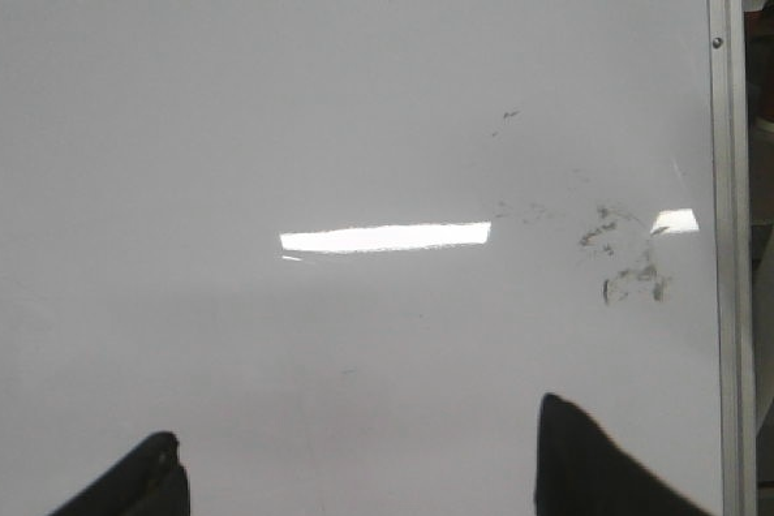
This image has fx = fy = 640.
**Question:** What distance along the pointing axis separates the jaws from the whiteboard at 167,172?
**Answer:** 285 millimetres.

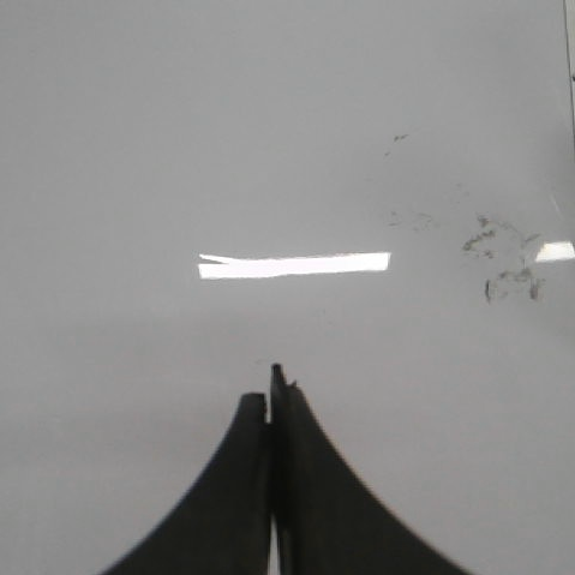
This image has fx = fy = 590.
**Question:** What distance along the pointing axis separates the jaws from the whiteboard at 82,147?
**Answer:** 309 millimetres.

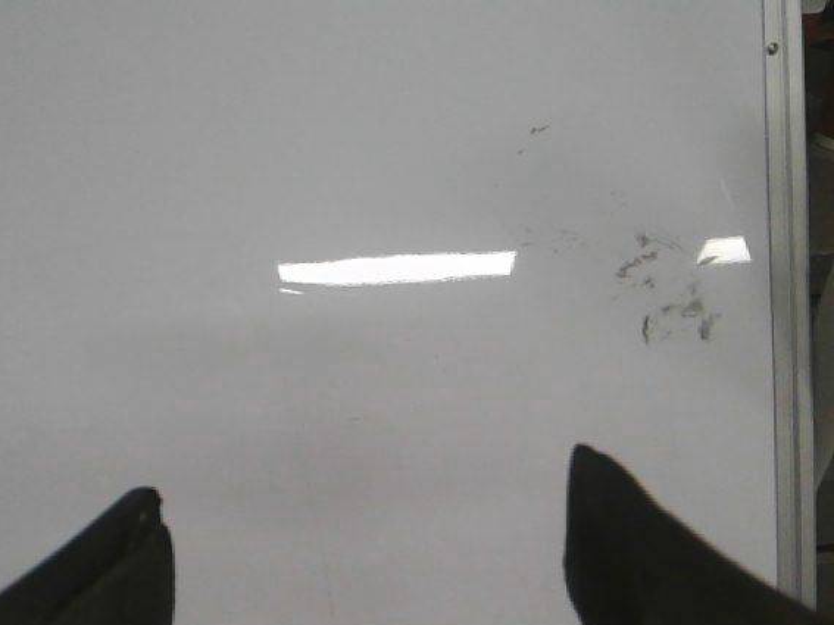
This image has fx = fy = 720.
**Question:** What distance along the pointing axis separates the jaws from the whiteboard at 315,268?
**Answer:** 277 millimetres.

